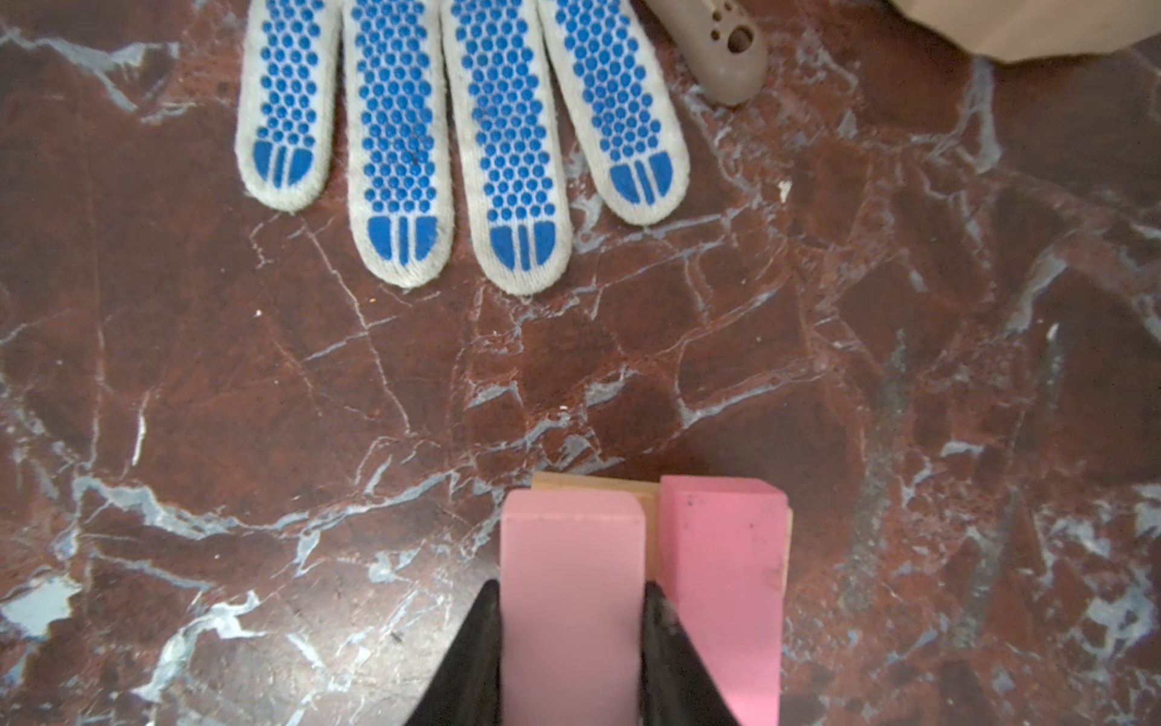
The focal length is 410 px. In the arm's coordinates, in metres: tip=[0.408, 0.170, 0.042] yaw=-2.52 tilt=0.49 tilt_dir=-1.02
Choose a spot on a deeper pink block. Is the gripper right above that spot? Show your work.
Deeper pink block: at (722, 566)
Spot straight below the gripper: (561, 600)
Gap right in the picture ≈ 0.040 m
Gap up in the picture ≈ 0.004 m
Picture right, in the arm's axes = (cos(yaw), sin(yaw)) = (cos(-2.52), sin(-2.52)) = (-0.813, -0.582)
Picture up, in the arm's axes = (-sin(yaw), cos(yaw)) = (0.582, -0.813)
Move = gap right × picture right + gap up × picture up = 0.040 × (-0.813, -0.582) + 0.004 × (0.582, -0.813) = (-0.030, -0.027) m
Goal = tip + move = (0.408, 0.170) + (-0.030, -0.027) = (0.378, 0.143) m
Length of the move = √((-0.030)² + (-0.027)²) = 0.040 m
Lined up (within 0.02 m)? 0.040 ≥ 0.02, so no
